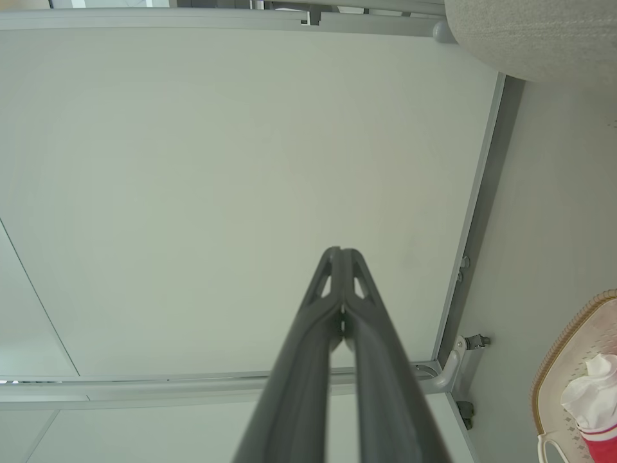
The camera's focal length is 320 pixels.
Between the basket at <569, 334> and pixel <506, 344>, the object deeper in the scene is pixel <506, 344>.
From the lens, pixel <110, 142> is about 702 millimeters away.
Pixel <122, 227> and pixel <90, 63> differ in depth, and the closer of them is pixel <90, 63>.
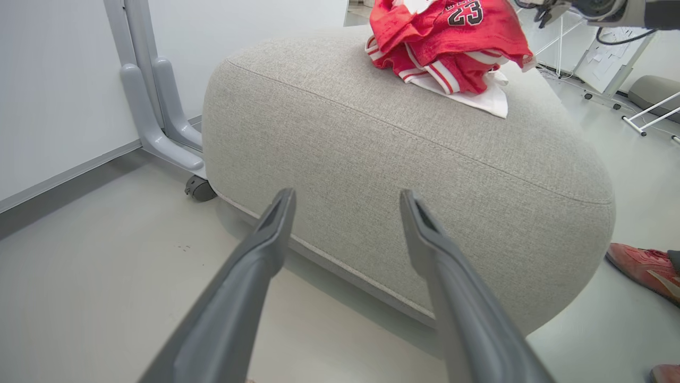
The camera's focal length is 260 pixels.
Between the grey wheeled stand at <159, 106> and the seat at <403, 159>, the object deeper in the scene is the grey wheeled stand.
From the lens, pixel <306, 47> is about 354 millimeters away.
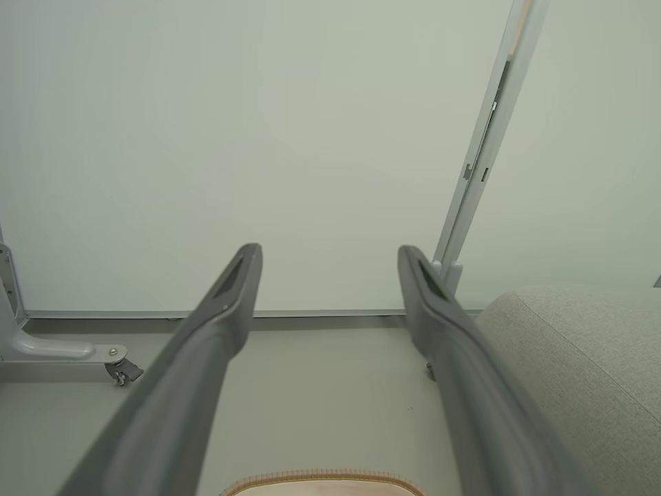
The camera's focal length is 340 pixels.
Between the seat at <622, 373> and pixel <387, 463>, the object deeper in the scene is pixel <387, 463>.
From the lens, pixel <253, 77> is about 590 millimeters away.
